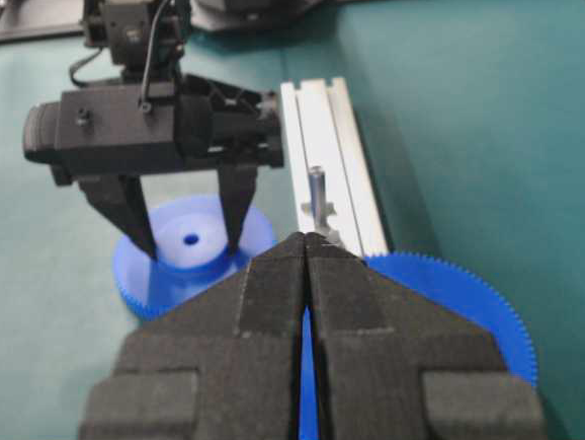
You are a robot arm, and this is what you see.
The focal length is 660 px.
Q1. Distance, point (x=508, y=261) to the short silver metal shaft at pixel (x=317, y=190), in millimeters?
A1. 153 mm

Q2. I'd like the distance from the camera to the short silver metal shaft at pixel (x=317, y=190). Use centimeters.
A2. 48.2 cm

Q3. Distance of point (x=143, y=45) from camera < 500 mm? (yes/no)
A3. Yes

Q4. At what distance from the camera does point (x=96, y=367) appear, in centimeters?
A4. 45.3 cm

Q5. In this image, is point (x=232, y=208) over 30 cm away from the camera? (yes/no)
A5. Yes

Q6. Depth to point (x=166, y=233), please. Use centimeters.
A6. 50.6 cm

